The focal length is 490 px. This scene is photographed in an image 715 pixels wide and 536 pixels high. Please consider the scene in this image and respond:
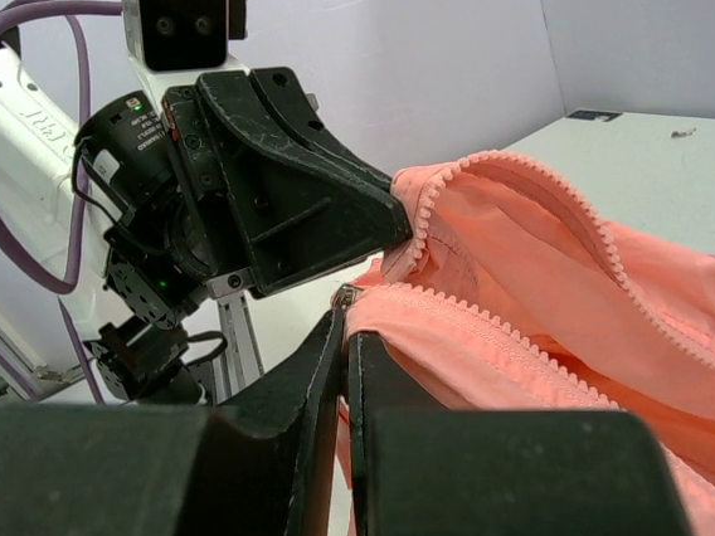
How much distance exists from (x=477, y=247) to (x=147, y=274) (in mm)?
218

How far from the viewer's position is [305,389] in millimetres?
87

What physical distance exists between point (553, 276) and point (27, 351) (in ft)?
2.74

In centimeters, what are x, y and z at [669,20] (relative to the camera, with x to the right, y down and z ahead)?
(43.2, -34.3, 66.6)

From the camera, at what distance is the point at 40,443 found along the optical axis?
0.03 metres

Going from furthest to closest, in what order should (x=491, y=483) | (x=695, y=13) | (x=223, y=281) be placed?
(x=695, y=13) → (x=223, y=281) → (x=491, y=483)

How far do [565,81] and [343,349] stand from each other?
3.112 feet

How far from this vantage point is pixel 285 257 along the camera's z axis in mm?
215

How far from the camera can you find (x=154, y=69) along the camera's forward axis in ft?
0.75

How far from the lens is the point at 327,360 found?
0.10m

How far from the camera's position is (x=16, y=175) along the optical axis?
14.21 inches

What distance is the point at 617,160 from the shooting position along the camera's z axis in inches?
26.85

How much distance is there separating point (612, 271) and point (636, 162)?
1.795 ft

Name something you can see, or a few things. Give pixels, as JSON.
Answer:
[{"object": "metal zipper slider", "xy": [345, 295]}]

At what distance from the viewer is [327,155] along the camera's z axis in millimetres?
197

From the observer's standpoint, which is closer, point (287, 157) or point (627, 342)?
point (287, 157)

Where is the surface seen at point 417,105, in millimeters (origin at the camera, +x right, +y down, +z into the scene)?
(103, -281, 847)

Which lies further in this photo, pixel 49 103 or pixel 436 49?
pixel 436 49
